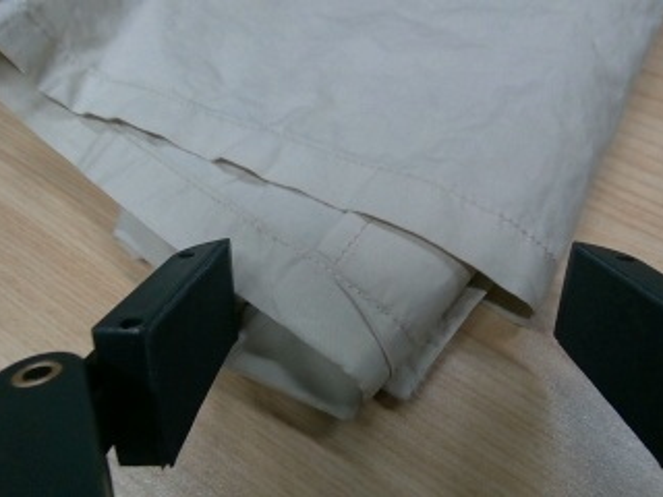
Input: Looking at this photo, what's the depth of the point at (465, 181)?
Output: 93 millimetres
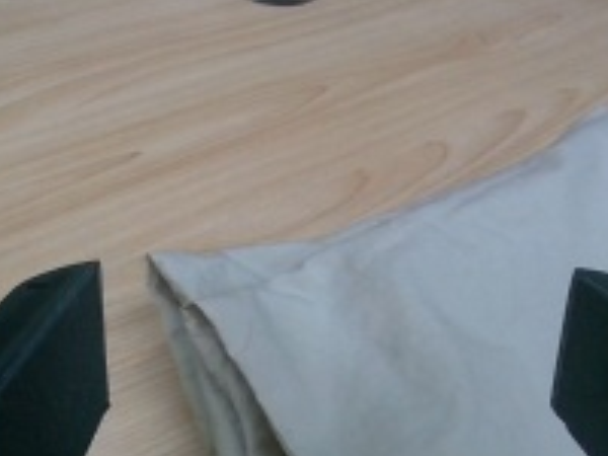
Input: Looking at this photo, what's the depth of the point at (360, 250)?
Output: 191 millimetres
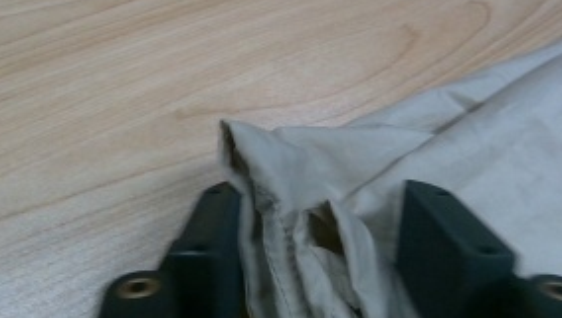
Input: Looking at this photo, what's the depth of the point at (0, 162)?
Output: 114 millimetres
